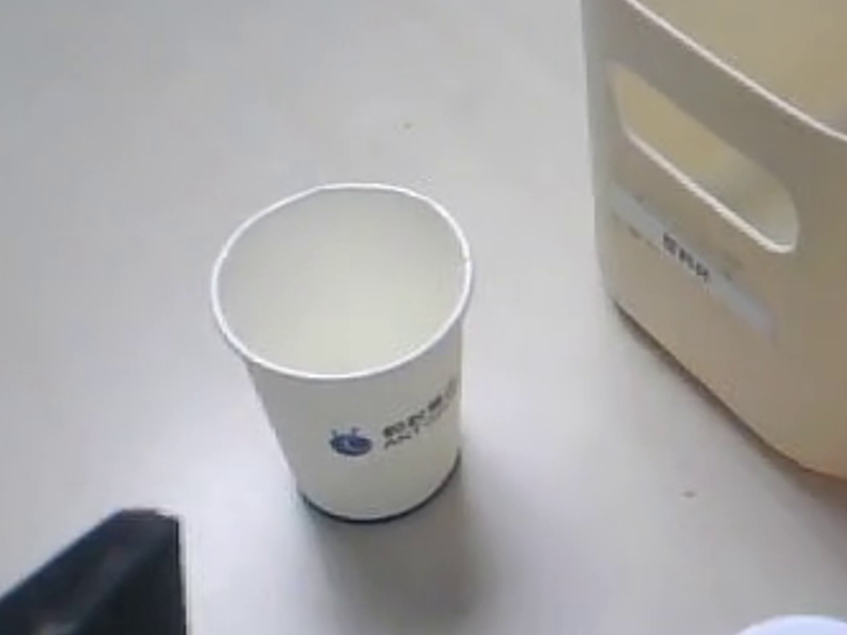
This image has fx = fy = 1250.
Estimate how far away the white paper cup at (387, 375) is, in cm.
37.8
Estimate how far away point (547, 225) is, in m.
0.478
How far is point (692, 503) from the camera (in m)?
0.386
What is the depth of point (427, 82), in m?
0.548
